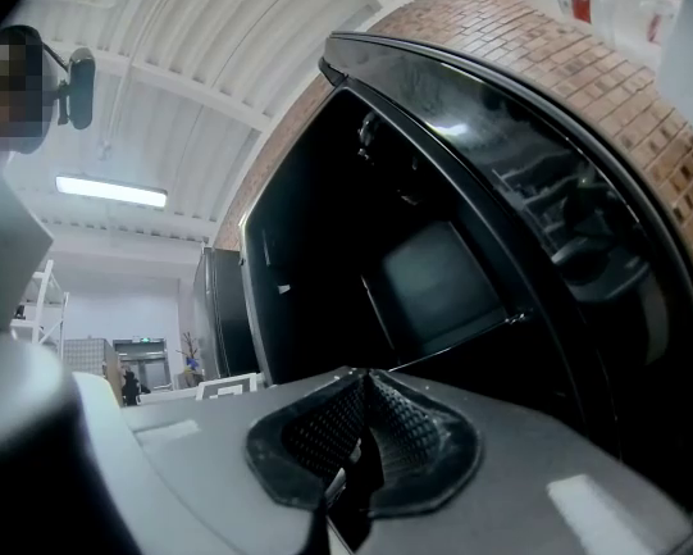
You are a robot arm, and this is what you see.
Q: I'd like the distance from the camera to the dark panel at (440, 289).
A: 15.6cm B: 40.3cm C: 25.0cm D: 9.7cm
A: B
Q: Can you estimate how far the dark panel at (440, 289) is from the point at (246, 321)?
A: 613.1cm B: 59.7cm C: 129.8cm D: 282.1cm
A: B
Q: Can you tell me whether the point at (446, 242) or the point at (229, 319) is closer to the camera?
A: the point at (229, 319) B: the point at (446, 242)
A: B
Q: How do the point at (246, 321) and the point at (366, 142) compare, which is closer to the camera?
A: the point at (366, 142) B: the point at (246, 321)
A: A
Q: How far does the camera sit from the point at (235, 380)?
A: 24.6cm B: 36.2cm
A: B
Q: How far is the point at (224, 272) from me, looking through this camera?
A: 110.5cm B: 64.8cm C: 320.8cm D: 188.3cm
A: B
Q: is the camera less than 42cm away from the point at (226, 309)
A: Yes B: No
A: B
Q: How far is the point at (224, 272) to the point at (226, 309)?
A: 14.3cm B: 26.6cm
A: A
